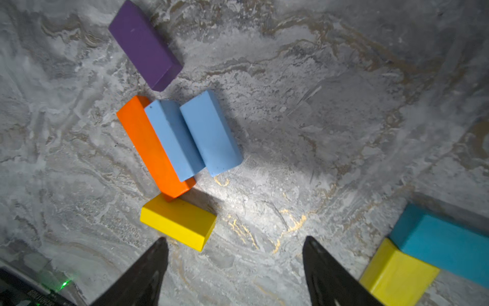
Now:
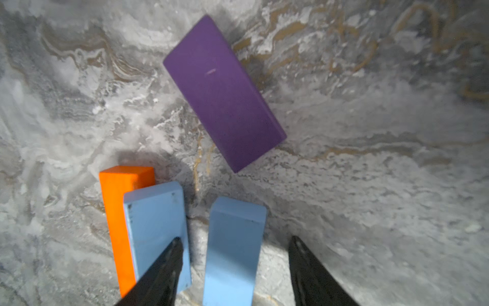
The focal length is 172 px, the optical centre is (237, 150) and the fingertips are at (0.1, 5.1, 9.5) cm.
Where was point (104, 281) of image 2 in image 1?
[88, 195]
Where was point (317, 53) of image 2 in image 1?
[192, 17]
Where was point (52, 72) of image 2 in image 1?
[48, 47]
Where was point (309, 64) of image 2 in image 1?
[189, 24]
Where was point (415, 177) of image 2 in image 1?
[250, 83]
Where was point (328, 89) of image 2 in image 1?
[200, 37]
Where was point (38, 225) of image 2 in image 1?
[42, 161]
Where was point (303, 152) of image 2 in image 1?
[194, 78]
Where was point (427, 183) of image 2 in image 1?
[256, 85]
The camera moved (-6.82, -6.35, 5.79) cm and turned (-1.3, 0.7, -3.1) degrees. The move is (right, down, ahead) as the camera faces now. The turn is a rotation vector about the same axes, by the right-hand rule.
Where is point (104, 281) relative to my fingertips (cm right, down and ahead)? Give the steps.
Same point in image 1: (88, 195)
Lens distortion: small
With the camera's turn undone = (88, 195) rotated by (1.3, -0.7, 3.1) degrees = (83, 183)
Shift in y = 183 - 281 = -98 px
Pixels from centre = 183 - 150 = 33 px
Depth = (focal length · move down - pixels from centre · move ahead) / shift = (172 · (-6.35) - 33 · 5.79) / (-98) = (-1092.2 - 191.07) / (-98) = -1283.27 / (-98) = 13.1 cm
Right of the camera ≈ -10.2 cm
Down from the camera ≈ 9.4 cm
Offset = (right, down, depth) - fingertips = (-10.2, 9.4, 13.1) - (0.1, 5.1, 9.5) = (-10.3, 4.3, 3.6) cm
Between the fingers? no
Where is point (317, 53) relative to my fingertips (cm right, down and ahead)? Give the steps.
Same point in image 1: (192, 17)
Lens distortion: small
With the camera's turn undone = (192, 17) rotated by (1.3, -0.7, 3.1) degrees = (196, 8)
Shift in x = 196 - 317 = -121 px
Pixels from centre = 196 - 237 = -41 px
Depth = (focal length · move right - pixels from centre · move ahead) / shift = (172 · (-6.82) - (-41) · 5.79) / (-121) = (-1173.04 - (-237.39)) / (-121) = -935.65 / (-121) = 7.7 cm
Right of the camera ≈ 3.6 cm
Down from the camera ≈ -4.1 cm
Offset = (right, down, depth) - fingertips = (3.6, -4.1, 7.7) - (0.1, 5.1, 9.5) = (3.5, -9.2, -1.8) cm
Between the fingers? no
